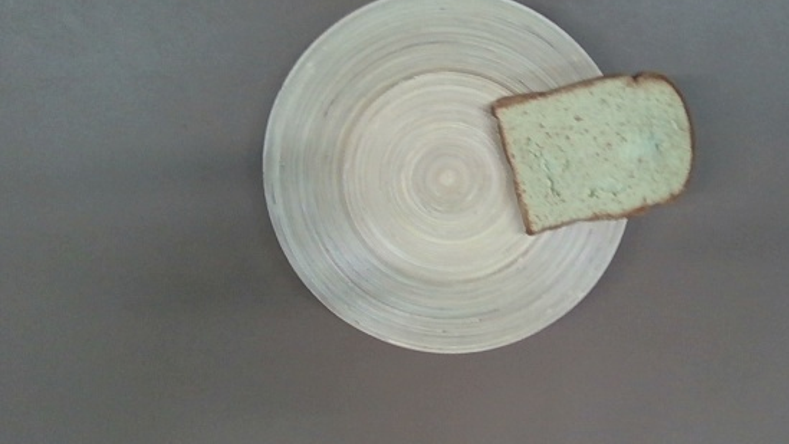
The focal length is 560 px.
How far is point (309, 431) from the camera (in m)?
0.579
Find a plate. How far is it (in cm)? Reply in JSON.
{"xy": [394, 211], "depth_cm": 49.3}
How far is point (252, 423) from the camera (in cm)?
57.5
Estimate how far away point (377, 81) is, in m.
0.448
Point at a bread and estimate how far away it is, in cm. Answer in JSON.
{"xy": [598, 148], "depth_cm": 42.9}
